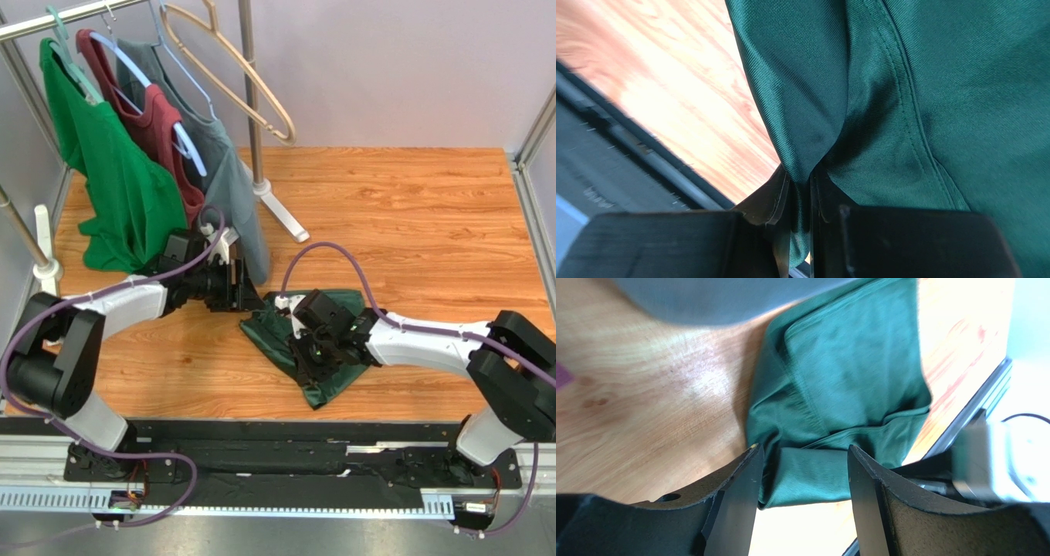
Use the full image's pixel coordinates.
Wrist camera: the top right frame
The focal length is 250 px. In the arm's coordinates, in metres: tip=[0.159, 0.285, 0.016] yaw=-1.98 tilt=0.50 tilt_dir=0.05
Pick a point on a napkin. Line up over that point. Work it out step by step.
Napkin: at (933, 87)
Where the gripper would land: (801, 161)
Gap right in the picture: about 0.064 m
Gap up in the picture: about 0.051 m
Picture right, in the arm's axes = (cos(yaw), sin(yaw)) = (cos(-1.98), sin(-1.98)) = (-0.398, -0.917)
Picture up, in the arm's axes = (-sin(yaw), cos(yaw)) = (0.917, -0.398)
Move = gap right * picture right + gap up * picture up = 0.064 * (-0.398, -0.917) + 0.051 * (0.917, -0.398) = (0.021, -0.079) m
Goal = tip + move = (0.159, 0.285) + (0.021, -0.079) = (0.180, 0.206) m
Length of the move = sqrt(0.021^2 + (-0.079)^2) = 0.082 m
Lined up to begin with (within 0.02 m)? 0.082 >= 0.02, so no
